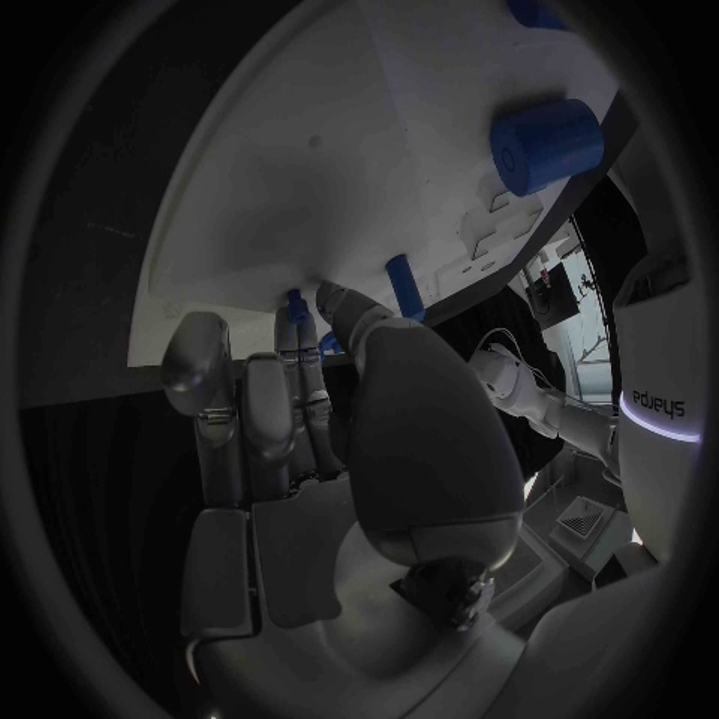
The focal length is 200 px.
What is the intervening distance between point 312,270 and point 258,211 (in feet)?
0.175

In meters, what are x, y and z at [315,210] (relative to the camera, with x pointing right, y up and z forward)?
(-0.017, 0.052, 0.079)

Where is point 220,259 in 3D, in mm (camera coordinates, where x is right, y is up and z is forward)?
(-60, 36, 76)

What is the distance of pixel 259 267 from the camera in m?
0.094

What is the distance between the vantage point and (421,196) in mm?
95

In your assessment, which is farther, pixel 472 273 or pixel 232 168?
pixel 472 273

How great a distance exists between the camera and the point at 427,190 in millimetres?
92

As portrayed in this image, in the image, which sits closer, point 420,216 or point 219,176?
point 219,176

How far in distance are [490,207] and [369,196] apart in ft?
0.310

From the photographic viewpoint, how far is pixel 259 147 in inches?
1.80

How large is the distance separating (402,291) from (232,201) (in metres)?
0.113

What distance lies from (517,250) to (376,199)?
0.293m

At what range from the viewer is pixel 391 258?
0.144 m

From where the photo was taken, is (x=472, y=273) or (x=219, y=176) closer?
(x=219, y=176)

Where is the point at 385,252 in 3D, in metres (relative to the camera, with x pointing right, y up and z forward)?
(0.023, 0.059, 0.133)

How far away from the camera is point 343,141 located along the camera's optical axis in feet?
0.178

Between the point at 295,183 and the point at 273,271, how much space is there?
0.047m

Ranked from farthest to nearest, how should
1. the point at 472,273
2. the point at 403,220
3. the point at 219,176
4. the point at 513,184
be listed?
1. the point at 472,273
2. the point at 403,220
3. the point at 513,184
4. the point at 219,176

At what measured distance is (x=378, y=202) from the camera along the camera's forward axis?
88mm

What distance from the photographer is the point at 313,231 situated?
9.0cm

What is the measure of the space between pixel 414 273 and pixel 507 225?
0.095 m

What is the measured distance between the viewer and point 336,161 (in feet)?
0.199

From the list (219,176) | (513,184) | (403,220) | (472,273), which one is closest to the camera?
(219,176)
